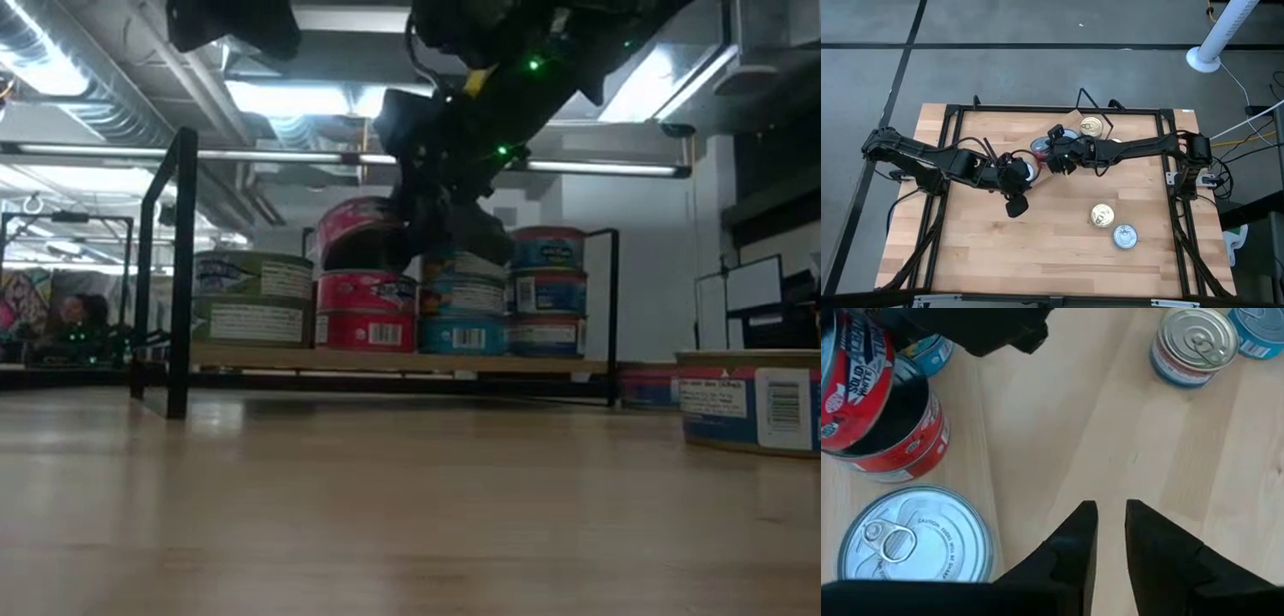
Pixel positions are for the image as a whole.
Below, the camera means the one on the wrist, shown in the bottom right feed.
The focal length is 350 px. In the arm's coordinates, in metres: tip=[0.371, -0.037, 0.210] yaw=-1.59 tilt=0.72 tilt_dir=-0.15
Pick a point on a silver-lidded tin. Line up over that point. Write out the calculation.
Silver-lidded tin: at (918, 548)
Spot straight below the gripper: (1061, 569)
Error right in the image ≈ -0.094 m
Error up in the image ≈ 0.005 m
Image right, in the arm's axes = (cos(yaw), sin(yaw)) = (cos(-1.59), sin(-1.59)) = (-0.019, -1.000)
Image up, in the arm's axes = (-sin(yaw), cos(yaw)) = (1.000, -0.019)
Move = error right · image right + error up · image up = -0.094 · (-0.019, -1.000) + 0.005 · (1.000, -0.019) = (0.007, 0.094) m
Goal = tip + move = (0.371, -0.037) + (0.007, 0.094) = (0.378, 0.057) m
Length of the move = √(0.007² + 0.094²) = 0.094 m
Lined up to begin with (within 0.02 m)? 0.094 ≥ 0.02, so no
